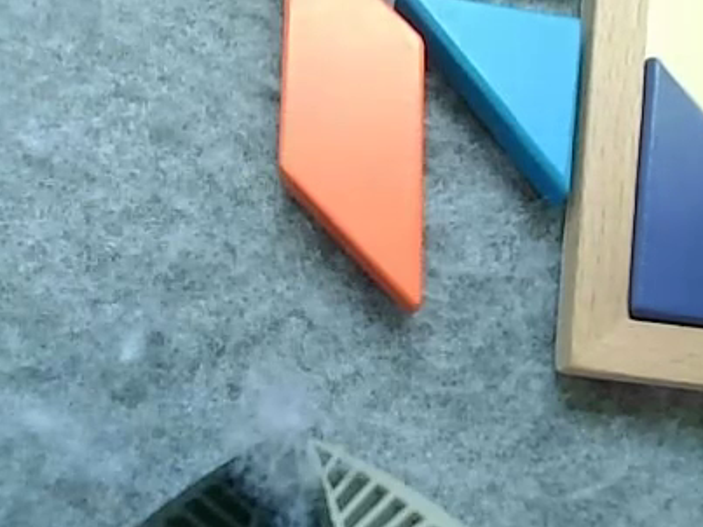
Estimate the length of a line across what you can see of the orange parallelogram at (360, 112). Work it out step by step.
Actual span ≈ 2.5 cm
Opposite edges: (278, 111), (425, 113)
Span in the image = √((425 − 278)² + (113 − 111)²) = 147 px
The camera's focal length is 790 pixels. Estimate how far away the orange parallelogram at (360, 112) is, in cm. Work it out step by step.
Distance = focal length × actual span / span in the image = 790 × 2.5 / 147 = 13.4 cm
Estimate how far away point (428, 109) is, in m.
0.15
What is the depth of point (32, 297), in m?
0.14
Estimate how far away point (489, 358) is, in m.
0.14
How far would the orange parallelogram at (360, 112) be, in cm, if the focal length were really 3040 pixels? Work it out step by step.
Distance = focal length × actual span / span in the image = 3040 × 2.5 / 147 = 51.7 cm
